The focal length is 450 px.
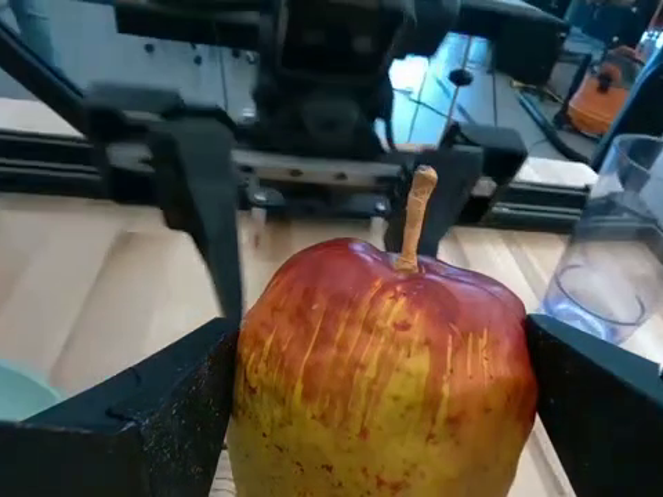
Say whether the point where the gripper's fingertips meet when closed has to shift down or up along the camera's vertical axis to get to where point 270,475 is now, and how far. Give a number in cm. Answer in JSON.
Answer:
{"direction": "down", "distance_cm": 2.3}

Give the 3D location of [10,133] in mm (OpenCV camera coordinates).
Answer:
(-287, -103, 408)

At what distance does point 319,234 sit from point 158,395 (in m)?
0.33

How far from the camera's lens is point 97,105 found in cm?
16.6

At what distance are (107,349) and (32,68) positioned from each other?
0.20 metres

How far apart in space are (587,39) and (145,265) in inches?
191.07

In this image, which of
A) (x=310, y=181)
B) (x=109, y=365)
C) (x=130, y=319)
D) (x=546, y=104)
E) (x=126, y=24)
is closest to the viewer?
(x=310, y=181)

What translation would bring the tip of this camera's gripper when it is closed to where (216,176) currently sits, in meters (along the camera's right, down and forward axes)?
(-0.056, -0.046, 0.059)

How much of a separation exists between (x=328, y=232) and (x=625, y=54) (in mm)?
3563

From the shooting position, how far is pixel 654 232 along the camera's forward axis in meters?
0.26

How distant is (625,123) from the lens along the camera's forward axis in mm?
1221

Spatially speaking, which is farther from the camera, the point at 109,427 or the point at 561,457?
the point at 561,457

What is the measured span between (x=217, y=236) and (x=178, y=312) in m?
0.16

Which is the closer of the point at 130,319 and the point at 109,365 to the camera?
the point at 109,365

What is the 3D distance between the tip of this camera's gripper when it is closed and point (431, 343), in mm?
30

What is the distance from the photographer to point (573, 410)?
0.08 metres

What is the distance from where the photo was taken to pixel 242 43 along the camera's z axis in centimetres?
75.6

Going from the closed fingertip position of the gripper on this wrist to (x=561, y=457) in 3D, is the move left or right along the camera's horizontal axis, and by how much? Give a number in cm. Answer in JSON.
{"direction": "right", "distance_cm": 3.3}

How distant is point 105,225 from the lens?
361 millimetres

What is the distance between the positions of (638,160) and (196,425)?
0.31 m

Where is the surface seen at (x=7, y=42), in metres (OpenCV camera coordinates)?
(-0.216, -0.138, 0.305)

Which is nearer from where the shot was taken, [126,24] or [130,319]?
[130,319]

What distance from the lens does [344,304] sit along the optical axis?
85 mm

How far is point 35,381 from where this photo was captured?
0.676 ft

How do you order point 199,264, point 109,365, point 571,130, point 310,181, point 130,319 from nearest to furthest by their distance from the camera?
point 310,181
point 109,365
point 130,319
point 199,264
point 571,130

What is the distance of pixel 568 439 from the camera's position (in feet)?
0.28

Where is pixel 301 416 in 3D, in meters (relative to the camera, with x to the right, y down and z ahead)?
(-0.005, 0.029, 0.078)
